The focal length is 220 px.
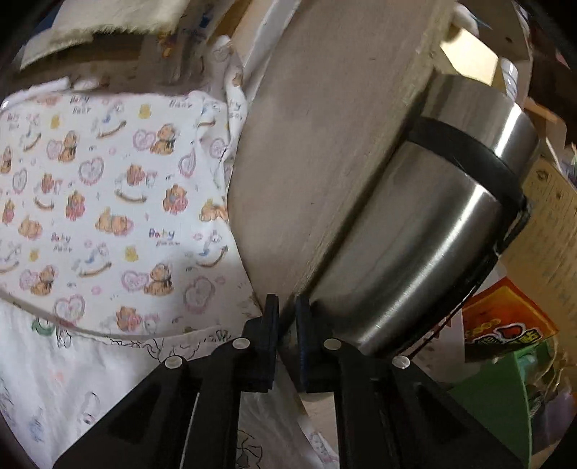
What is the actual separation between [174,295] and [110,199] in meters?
0.136

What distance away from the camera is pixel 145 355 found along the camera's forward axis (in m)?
0.109

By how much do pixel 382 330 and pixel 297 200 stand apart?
0.091 meters

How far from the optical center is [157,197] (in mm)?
200

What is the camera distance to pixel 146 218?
18.9cm

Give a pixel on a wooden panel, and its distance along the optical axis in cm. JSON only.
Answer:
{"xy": [325, 144], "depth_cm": 12.1}

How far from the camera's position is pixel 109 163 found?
16.8 cm

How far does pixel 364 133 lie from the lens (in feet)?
0.325

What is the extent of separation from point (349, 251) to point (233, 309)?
99mm

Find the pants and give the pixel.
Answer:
(108, 361)

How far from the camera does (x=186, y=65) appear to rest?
176mm

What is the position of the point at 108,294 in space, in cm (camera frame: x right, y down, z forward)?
(-13.3, 3.8, 12.0)

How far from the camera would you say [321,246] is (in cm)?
11.9

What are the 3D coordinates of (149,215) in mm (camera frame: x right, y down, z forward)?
(-141, -28, 192)

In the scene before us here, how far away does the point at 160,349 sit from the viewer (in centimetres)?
11.6

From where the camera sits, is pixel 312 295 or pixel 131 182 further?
pixel 131 182

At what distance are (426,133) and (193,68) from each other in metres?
0.256

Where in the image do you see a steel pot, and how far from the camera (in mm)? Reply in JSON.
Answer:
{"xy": [433, 235], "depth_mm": 75}

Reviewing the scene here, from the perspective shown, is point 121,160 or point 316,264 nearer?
point 316,264

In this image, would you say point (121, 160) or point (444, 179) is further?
point (121, 160)
